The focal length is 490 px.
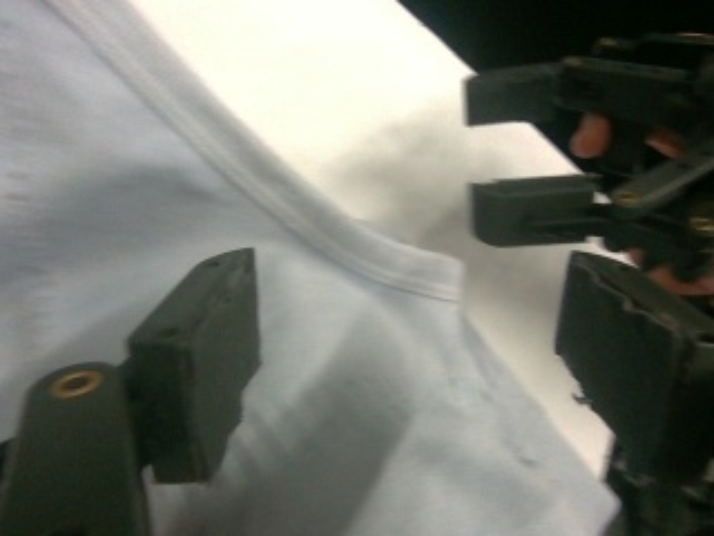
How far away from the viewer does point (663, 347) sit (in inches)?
2.64

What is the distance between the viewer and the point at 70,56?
199mm

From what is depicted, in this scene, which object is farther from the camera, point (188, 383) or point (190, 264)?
point (190, 264)

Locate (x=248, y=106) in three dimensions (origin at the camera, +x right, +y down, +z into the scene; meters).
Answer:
(-0.053, -0.079, 0.238)

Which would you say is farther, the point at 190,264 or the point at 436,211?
the point at 436,211

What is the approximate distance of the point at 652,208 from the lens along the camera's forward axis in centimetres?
13.7

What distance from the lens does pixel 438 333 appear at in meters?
0.21

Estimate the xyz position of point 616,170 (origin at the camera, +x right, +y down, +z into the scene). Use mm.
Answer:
(113, -42, 208)

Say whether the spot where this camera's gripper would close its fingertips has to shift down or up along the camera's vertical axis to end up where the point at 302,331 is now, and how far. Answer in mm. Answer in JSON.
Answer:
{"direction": "down", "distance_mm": 23}

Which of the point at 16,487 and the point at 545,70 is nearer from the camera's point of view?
the point at 16,487

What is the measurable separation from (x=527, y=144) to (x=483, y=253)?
12.0cm

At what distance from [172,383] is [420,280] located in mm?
159

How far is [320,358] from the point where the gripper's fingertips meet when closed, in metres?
0.09

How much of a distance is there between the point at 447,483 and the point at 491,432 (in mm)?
32

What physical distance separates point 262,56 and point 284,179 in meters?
0.09

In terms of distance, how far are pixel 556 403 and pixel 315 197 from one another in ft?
0.51

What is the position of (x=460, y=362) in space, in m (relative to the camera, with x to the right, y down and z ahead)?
(0.046, 0.042, 0.214)

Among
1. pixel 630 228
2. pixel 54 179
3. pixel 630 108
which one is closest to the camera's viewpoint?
pixel 630 228

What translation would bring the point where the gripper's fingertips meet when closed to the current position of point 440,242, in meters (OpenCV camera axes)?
(0.032, -0.016, 0.143)

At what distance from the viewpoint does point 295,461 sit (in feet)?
0.55

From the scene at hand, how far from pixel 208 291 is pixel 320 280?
0.12 meters

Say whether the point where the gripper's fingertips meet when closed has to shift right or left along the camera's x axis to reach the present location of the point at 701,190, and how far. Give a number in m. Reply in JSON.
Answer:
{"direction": "right", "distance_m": 0.090}

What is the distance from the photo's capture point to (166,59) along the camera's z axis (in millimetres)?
212

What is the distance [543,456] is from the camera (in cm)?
21.2

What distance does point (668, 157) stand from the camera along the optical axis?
0.20 meters

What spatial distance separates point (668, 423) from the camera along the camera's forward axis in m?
0.07

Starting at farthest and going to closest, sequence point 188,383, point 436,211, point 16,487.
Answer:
point 436,211
point 188,383
point 16,487
